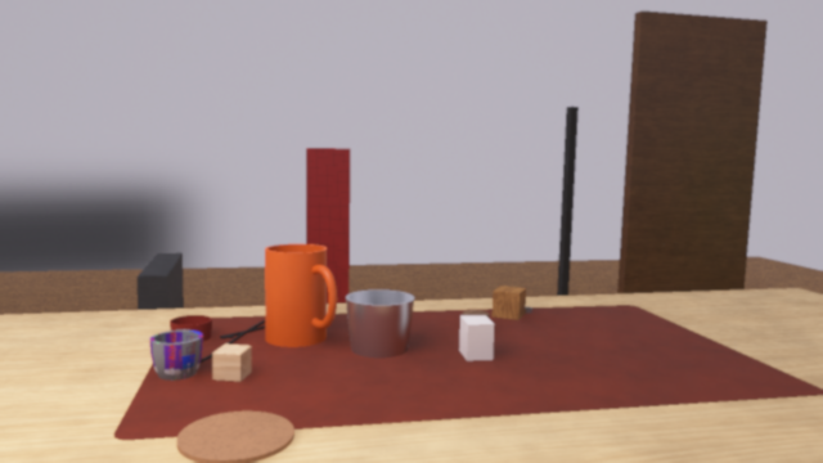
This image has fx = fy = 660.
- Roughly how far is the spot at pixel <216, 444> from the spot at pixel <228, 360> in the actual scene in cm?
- 15.2 centimeters
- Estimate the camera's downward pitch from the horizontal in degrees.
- 7 deg
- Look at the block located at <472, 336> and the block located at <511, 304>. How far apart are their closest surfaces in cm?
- 15.2 centimeters
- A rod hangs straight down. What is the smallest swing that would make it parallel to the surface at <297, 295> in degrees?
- 0 deg
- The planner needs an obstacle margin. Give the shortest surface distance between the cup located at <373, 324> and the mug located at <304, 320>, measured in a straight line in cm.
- 1.0 centimeters
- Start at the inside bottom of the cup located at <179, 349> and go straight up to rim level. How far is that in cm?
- 3.3 centimeters
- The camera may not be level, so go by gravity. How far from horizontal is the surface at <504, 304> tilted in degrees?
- 90 deg
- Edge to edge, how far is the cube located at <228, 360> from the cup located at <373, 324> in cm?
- 11.9 centimeters
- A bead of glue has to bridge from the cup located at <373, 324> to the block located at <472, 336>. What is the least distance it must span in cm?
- 5.6 centimeters
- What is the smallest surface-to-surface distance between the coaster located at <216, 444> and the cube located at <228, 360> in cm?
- 8.4 centimeters
